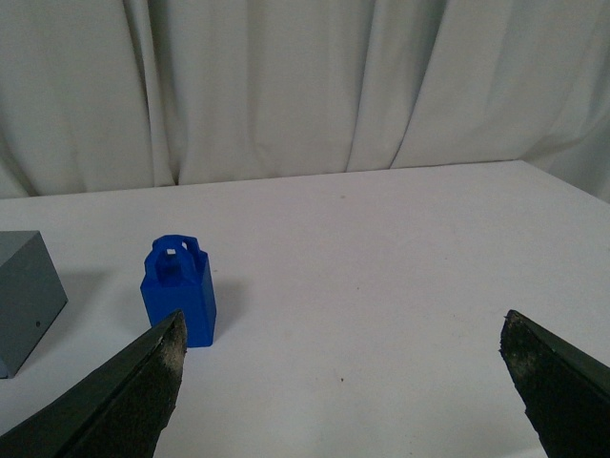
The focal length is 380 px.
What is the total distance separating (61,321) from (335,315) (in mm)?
258

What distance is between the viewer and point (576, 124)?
0.708 metres

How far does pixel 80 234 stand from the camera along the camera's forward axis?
1.610 feet

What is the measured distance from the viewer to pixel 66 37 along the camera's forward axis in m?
0.460

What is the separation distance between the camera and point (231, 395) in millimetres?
287

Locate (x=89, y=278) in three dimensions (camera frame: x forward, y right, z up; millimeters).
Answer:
(412, -237, -49)

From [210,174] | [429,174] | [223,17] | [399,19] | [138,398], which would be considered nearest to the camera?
[138,398]

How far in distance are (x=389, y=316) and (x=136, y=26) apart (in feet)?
1.498

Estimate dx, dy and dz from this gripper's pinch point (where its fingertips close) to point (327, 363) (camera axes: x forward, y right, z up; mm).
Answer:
(214, 10, -85)

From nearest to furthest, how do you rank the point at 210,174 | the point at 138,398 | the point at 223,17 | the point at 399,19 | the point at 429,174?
the point at 138,398
the point at 223,17
the point at 399,19
the point at 210,174
the point at 429,174

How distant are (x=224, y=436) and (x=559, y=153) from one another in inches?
32.12

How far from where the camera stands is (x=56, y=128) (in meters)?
0.532

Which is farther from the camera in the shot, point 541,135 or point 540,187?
point 541,135

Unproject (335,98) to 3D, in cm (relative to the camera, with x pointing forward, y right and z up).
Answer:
(57.4, 4.5, 20.4)

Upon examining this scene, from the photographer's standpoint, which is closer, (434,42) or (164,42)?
(164,42)

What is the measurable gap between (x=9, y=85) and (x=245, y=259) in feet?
1.270

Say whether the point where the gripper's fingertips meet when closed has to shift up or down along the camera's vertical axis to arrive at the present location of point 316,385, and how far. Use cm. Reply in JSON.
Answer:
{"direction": "down", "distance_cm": 9.6}

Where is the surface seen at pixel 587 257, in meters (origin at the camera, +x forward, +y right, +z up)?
(0.452, 0.340, -0.028)

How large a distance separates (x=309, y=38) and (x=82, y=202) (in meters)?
0.412

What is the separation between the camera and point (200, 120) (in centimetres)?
55.1

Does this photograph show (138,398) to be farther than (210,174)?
No

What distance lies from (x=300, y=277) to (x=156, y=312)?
161 millimetres

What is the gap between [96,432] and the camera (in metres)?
0.063

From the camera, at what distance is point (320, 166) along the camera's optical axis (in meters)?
0.651

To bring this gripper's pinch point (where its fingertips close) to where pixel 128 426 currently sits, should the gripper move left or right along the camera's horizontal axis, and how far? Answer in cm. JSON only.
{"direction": "left", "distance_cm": 4.2}

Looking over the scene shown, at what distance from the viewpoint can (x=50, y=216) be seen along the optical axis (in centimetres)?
53.3

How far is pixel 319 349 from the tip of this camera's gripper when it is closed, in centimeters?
23.9
